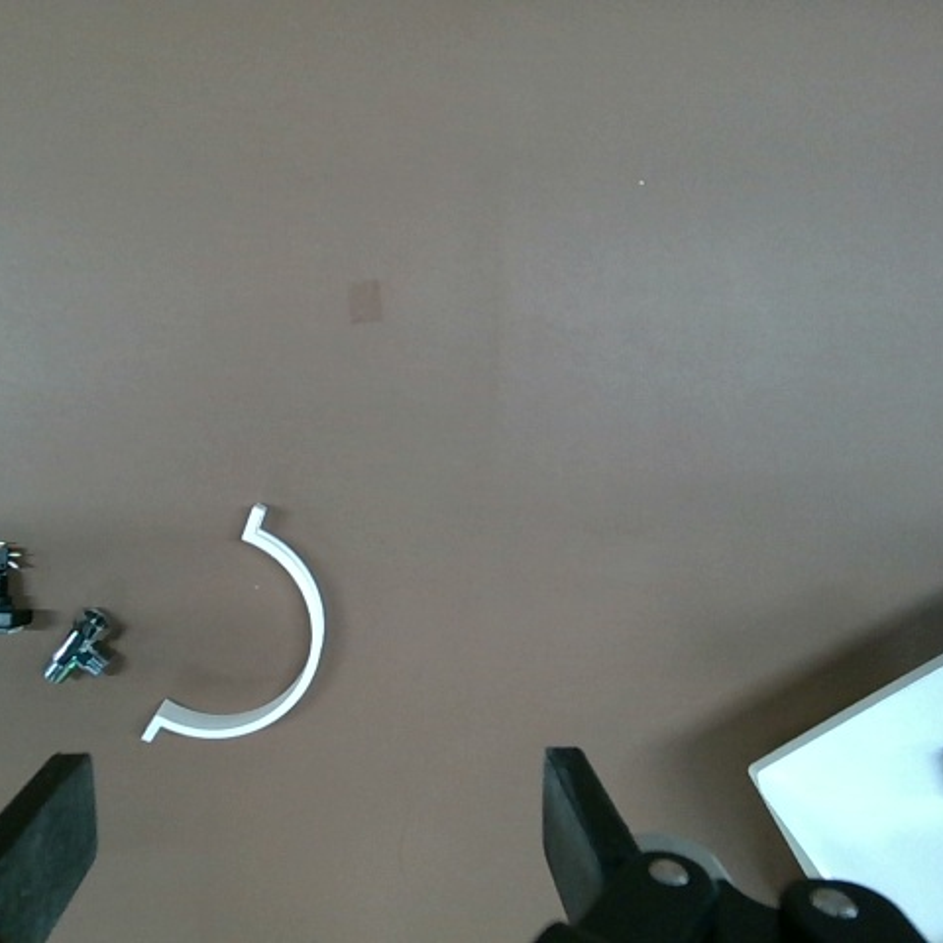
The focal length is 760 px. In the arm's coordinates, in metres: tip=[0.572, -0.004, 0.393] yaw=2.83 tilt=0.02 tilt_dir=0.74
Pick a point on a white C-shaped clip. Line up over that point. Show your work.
White C-shaped clip: at (175, 718)
Going straight down, the gripper lands at: (362, 509)
Gap right in the image ~ -0.143 m
Gap up in the image ~ -0.152 m
Image right, in the arm's axes = (cos(yaw), sin(yaw)) = (cos(2.83), sin(2.83)) = (-0.952, 0.307)
Image up, in the arm's axes = (-sin(yaw), cos(yaw)) = (-0.307, -0.952)
Move = gap right * image right + gap up * image up = -0.143 * (-0.952, 0.307) + (-0.152) * (-0.307, -0.952) = (0.183, 0.101) m
Goal = tip + move = (0.572, -0.004) + (0.183, 0.101) = (0.755, 0.097) m
Distance to move = sqrt(0.183**2 + 0.101**2) = 0.209 m
Lined up already (within 0.02 m)? 0.209 >= 0.02, so no
